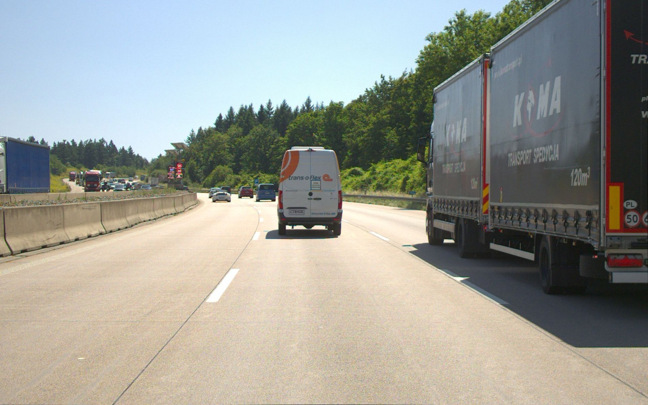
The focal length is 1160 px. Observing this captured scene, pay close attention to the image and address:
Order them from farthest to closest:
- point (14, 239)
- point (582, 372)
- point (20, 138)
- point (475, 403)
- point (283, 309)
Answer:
1. point (20, 138)
2. point (14, 239)
3. point (283, 309)
4. point (582, 372)
5. point (475, 403)

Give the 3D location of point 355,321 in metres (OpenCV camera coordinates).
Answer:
(0.40, 1.42, 13.44)

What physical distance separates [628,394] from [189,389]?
3.34 m

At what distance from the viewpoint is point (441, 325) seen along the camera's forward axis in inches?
511

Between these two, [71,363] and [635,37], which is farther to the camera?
[635,37]

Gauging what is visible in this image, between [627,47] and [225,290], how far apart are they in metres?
7.19

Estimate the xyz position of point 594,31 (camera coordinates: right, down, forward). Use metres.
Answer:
(3.31, -2.02, 14.07)

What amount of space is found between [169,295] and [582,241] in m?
5.82

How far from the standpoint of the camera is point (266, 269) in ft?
71.3

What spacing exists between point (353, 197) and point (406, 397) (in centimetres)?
2484

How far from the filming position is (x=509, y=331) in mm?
12525

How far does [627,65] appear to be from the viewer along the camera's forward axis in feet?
40.5

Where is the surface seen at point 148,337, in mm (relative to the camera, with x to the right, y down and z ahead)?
(-1774, 1412, 11827)

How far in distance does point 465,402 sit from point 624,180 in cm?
481

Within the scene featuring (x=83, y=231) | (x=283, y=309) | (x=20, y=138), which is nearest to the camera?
(x=283, y=309)

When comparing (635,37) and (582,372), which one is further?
(635,37)

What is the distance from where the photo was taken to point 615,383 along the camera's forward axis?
9224mm

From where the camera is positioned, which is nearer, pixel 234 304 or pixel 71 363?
pixel 71 363

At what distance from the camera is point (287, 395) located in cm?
855

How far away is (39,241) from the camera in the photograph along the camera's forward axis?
88.4ft

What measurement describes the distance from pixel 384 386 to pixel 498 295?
8056mm

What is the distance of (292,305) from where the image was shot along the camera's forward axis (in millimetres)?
15136

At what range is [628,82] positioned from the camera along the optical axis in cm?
1227
